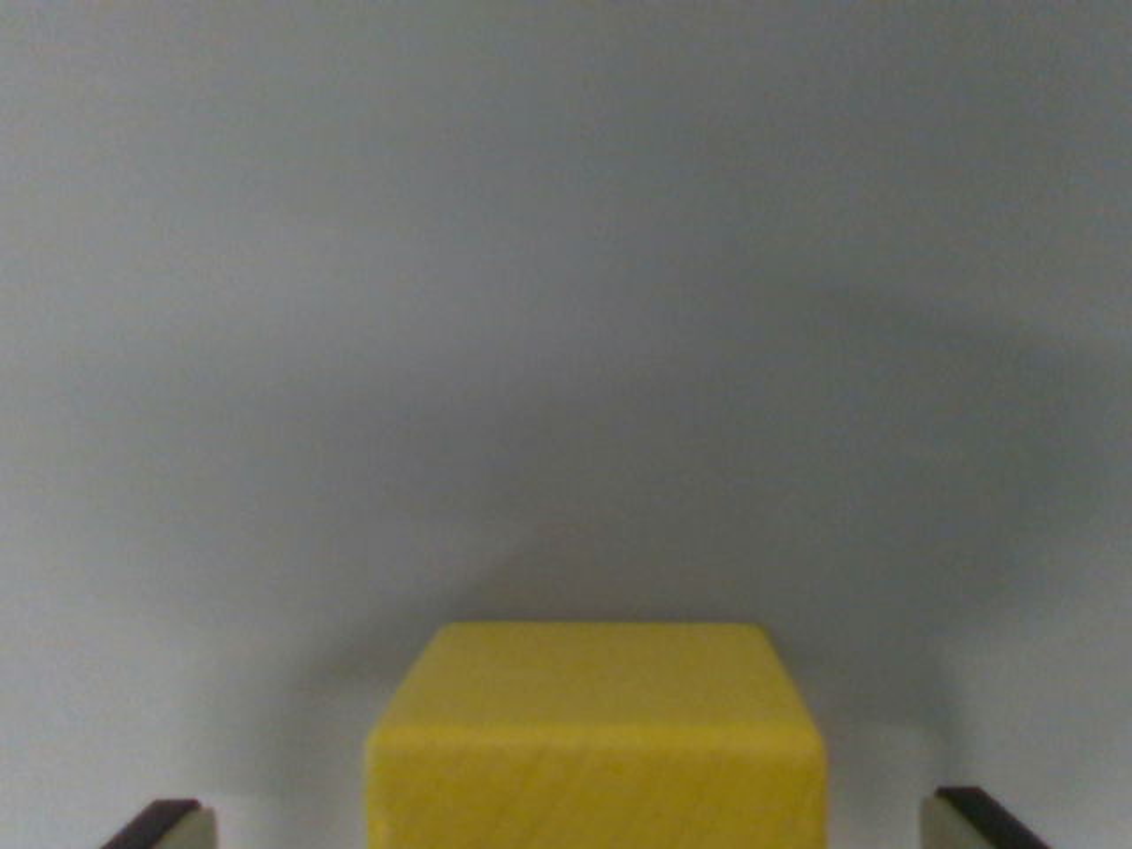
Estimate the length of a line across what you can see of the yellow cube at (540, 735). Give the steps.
Real size ≈ 4.1 cm
Edges: (370, 735), (818, 735)
Apparent size = 818 − 370 = 448 px
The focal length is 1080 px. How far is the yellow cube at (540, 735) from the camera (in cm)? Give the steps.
Depth = focal length × real size ÷ apparent size = 1080 × 4.1 ÷ 448 = 9.9 cm
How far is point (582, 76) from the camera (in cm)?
13.4
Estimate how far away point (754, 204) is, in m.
0.134
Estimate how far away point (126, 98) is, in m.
0.135
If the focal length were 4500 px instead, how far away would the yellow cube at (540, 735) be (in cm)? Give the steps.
Depth = focal length × real size ÷ apparent size = 4500 × 4.1 ÷ 448 = 41.2 cm
